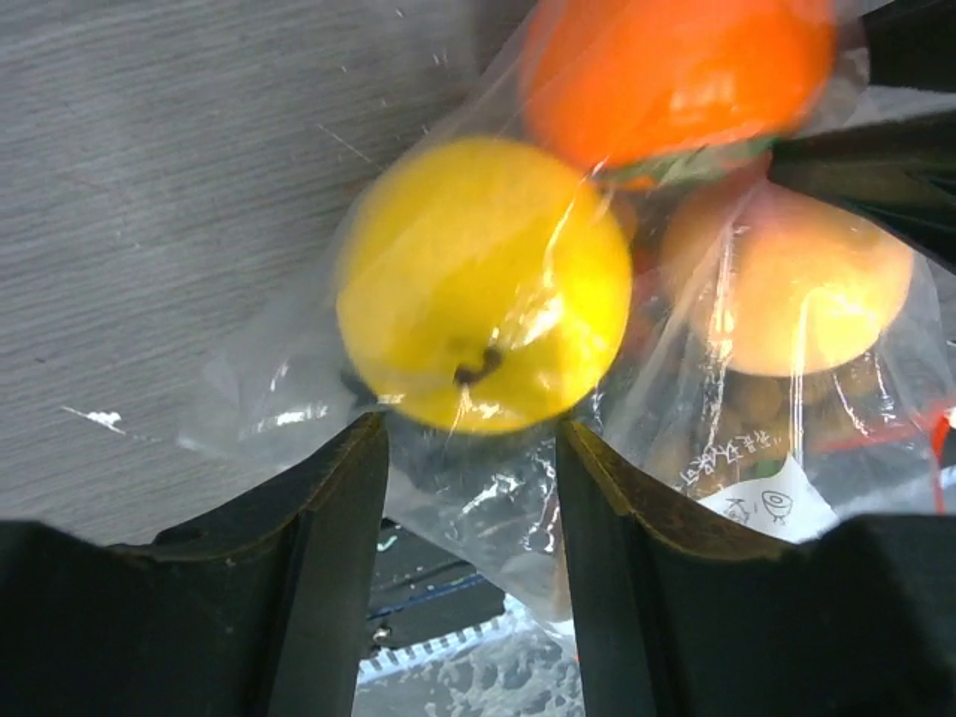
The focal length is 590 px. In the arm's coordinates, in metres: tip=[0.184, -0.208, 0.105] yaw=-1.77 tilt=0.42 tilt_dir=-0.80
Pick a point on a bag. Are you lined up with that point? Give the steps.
Bag: at (483, 306)
Spot straight below the gripper: (461, 405)
Error right in the picture ≈ 0.006 m
Error up in the picture ≈ 0.028 m
Picture right, in the arm's axes = (cos(yaw), sin(yaw)) = (cos(-1.77), sin(-1.77)) = (-0.198, -0.980)
Picture up, in the arm's axes = (-sin(yaw), cos(yaw)) = (0.980, -0.198)
Move = error right × picture right + error up × picture up = 0.006 × (-0.198, -0.980) + 0.028 × (0.980, -0.198) = (0.026, -0.011) m
New position = tip + move = (0.184, -0.208) + (0.026, -0.011) = (0.210, -0.219) m
Length of the move = √(0.026² + (-0.011)²) = 0.028 m
Lined up (within 0.02 m)? 0.028 ≥ 0.02, so no
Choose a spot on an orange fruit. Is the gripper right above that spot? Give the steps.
Orange fruit: at (625, 81)
Spot straight below the gripper: (461, 405)
Error right in the picture ≈ 0.047 m
Error up in the picture ≈ 0.077 m
Picture right, in the arm's axes = (cos(yaw), sin(yaw)) = (cos(-1.77), sin(-1.77)) = (-0.198, -0.980)
Picture up, in the arm's axes = (-sin(yaw), cos(yaw)) = (0.980, -0.198)
Move = error right × picture right + error up × picture up = 0.047 × (-0.198, -0.980) + 0.077 × (0.980, -0.198) = (0.066, -0.061) m
New position = tip + move = (0.184, -0.208) + (0.066, -0.061) = (0.250, -0.269) m
Length of the move = √(0.066² + (-0.061)²) = 0.090 m
Lined up (within 0.02 m)? 0.090 ≥ 0.02, so no
